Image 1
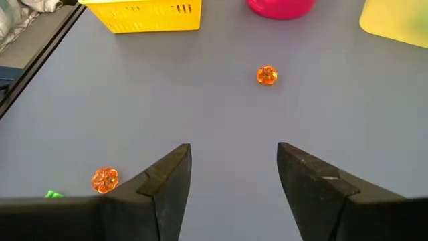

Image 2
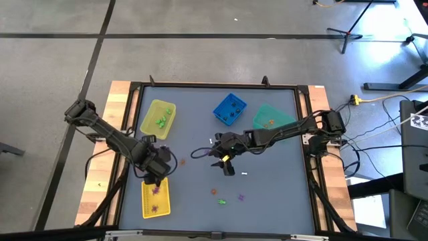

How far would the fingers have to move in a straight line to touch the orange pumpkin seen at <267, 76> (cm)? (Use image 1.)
16 cm
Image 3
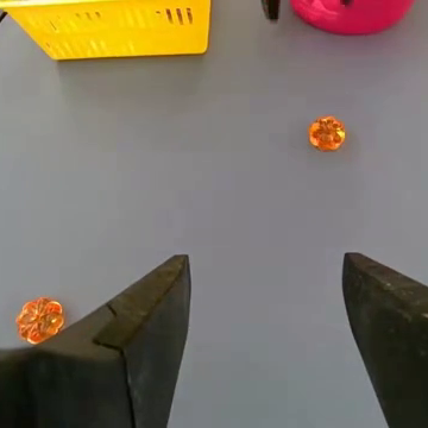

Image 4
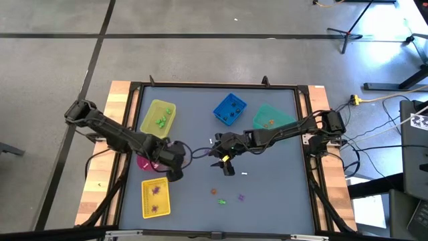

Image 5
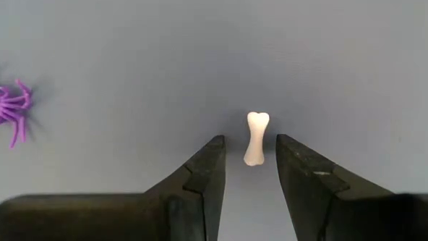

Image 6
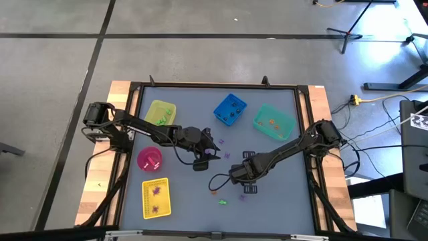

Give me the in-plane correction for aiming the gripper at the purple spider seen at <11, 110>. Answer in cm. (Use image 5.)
left 10 cm / up 2 cm
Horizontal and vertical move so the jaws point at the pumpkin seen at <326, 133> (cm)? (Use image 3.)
right 5 cm / up 2 cm
